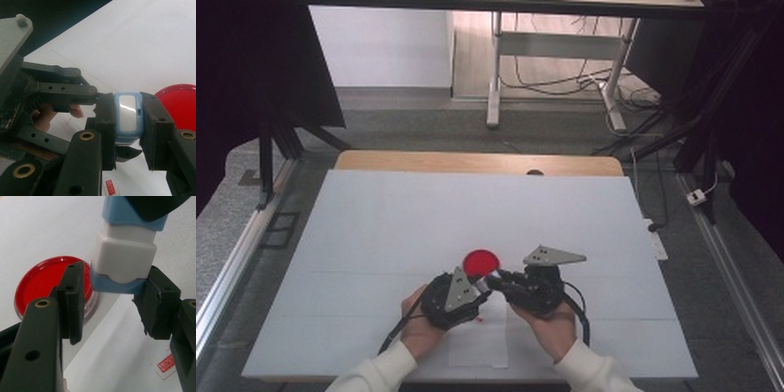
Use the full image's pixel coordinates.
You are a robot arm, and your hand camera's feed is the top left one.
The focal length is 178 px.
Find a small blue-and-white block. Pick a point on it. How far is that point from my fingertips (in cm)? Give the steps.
Where the fingertips would meet: at (124, 108), depth ~ 11.2 cm
Small blue-and-white block: at (126, 117), depth ~ 9.0 cm
Ahead = object depth - fingertip depth = 9.0 - 11.2 = -2.2 cm
Right of the fingertips ~ -0.1 cm
Down from the fingertips ~ 0.3 cm
Distance = sqrt(ahead**2 + right**2 + down**2) = sqrt((-2.2)**2 + (-0.1)**2 + 0.3**2) = 2.2 cm
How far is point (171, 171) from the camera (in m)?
0.075
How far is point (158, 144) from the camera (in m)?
0.075
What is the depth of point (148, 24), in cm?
37.2
